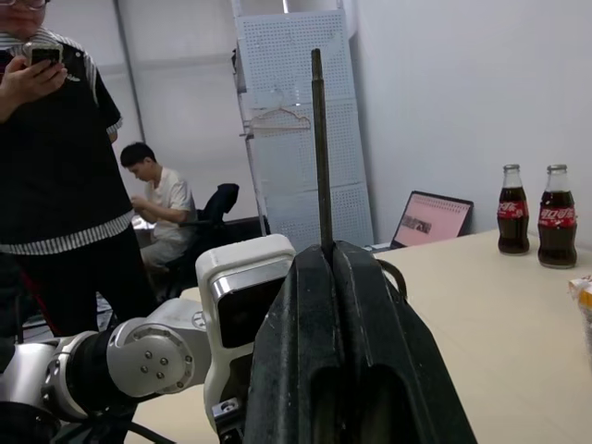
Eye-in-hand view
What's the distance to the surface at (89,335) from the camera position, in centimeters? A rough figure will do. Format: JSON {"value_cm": 27}
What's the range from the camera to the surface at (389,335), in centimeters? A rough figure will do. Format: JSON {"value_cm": 6}
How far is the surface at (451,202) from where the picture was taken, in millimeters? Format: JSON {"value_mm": 1084}
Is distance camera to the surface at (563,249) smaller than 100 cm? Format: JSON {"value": true}
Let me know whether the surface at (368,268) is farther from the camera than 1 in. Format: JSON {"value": true}
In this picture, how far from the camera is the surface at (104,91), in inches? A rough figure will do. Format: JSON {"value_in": 42}
